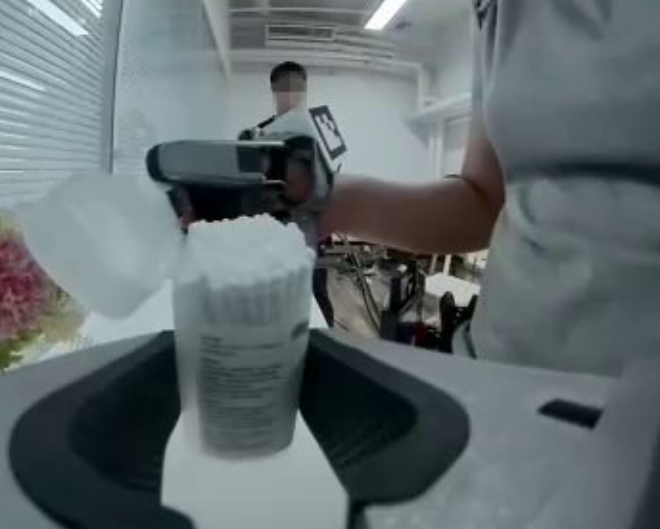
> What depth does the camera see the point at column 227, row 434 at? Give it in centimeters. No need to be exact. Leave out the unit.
7
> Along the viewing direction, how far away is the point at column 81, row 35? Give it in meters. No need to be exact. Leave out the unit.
0.35
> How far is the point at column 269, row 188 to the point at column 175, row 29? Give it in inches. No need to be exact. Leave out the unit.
55
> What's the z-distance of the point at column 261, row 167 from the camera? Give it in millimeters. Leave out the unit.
195
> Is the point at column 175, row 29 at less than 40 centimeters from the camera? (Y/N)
N
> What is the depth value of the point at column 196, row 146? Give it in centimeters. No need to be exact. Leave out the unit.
16
